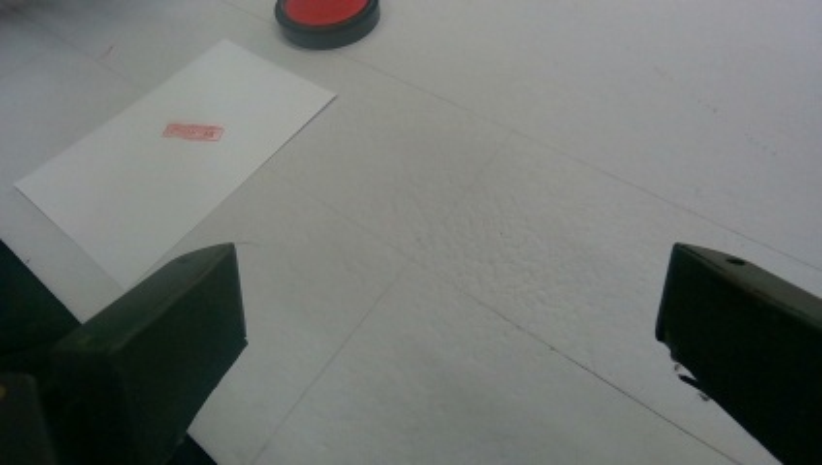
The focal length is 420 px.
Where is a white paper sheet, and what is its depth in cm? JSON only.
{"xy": [138, 181], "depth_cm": 22.3}
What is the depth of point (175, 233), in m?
0.205
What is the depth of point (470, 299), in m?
0.178
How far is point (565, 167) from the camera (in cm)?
20.9
